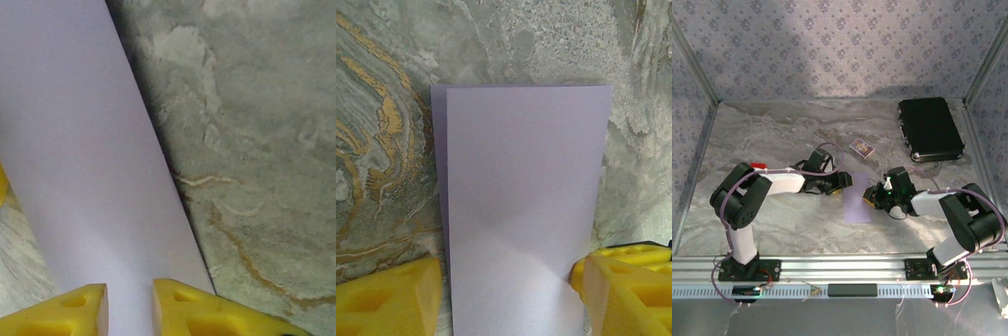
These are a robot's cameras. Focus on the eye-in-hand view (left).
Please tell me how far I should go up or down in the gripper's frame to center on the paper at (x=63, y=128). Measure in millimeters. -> Up: 38 millimeters.
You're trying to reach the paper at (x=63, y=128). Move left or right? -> Left.
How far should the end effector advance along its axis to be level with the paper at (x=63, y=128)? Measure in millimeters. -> 27 millimeters.
